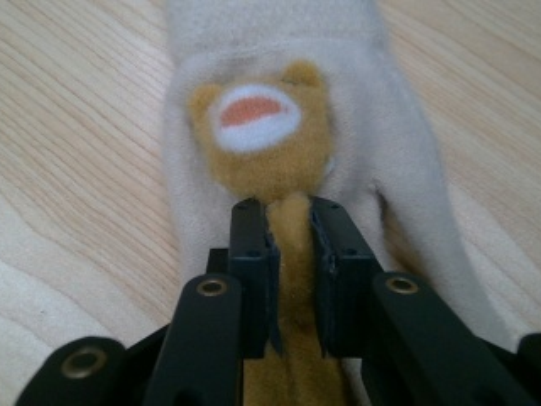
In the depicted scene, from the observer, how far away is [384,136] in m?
0.110

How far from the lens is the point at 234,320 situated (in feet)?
0.197

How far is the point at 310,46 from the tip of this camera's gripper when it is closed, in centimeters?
5.9

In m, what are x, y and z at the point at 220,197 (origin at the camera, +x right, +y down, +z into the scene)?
(-0.014, -0.002, 0.100)

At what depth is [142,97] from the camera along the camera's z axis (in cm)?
13.4

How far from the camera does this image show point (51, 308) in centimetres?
11.0

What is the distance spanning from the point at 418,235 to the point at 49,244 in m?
0.112

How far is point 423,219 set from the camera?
0.327 feet

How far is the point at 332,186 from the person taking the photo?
0.103 metres

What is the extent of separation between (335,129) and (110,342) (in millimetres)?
79

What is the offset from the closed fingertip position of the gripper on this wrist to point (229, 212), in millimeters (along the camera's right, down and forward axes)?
(-15, -4, -14)

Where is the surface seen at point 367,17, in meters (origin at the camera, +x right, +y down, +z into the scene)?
(0.034, -0.065, 0.130)

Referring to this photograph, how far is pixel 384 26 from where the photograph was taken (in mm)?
146

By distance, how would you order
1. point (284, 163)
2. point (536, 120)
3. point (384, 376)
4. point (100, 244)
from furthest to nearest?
point (536, 120), point (100, 244), point (284, 163), point (384, 376)

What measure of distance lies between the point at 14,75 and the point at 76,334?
9.9cm

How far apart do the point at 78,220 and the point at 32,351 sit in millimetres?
41

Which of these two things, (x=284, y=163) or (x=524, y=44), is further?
(x=524, y=44)

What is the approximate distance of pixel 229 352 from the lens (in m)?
0.053

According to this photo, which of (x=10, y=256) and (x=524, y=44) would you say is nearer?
(x=10, y=256)

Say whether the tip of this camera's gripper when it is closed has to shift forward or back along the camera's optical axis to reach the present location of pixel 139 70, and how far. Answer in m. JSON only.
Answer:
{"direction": "forward", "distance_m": 0.024}

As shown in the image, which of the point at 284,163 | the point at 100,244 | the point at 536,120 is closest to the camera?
the point at 284,163

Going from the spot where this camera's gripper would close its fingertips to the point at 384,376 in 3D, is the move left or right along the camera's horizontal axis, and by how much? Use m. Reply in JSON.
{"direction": "right", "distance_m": 0.016}

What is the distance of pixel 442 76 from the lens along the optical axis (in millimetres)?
142

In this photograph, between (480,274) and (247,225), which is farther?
(480,274)

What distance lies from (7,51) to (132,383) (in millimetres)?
141

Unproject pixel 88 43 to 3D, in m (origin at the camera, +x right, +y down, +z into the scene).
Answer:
(-0.071, -0.062, 0.139)

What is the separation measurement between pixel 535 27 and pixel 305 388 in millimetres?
163
